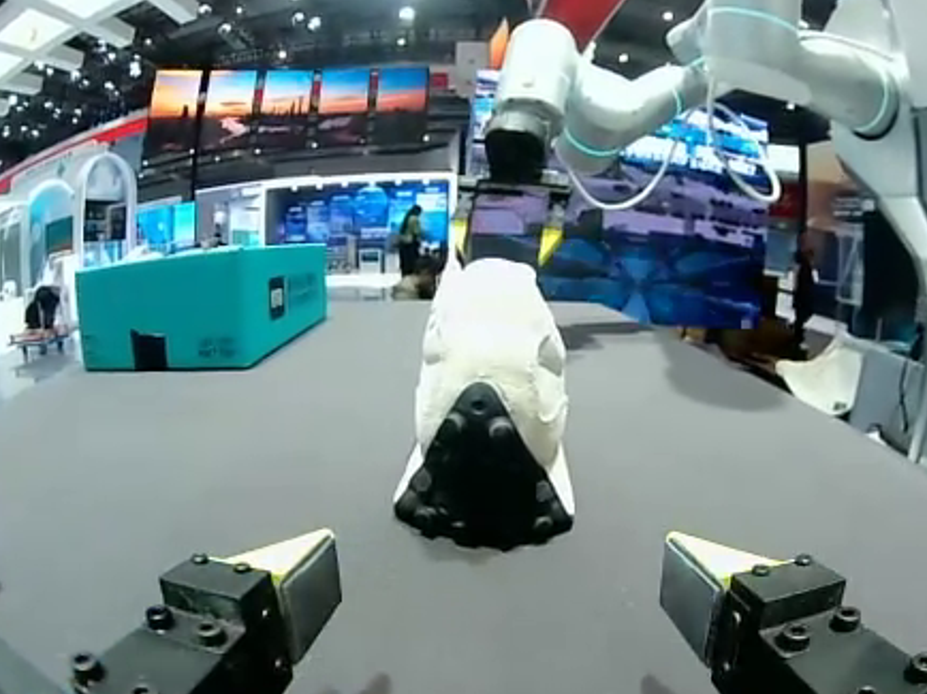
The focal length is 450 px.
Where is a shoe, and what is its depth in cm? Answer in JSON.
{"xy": [485, 477], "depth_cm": 19.1}
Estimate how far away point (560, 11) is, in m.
4.280
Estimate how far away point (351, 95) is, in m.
5.064
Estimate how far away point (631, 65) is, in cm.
536.2
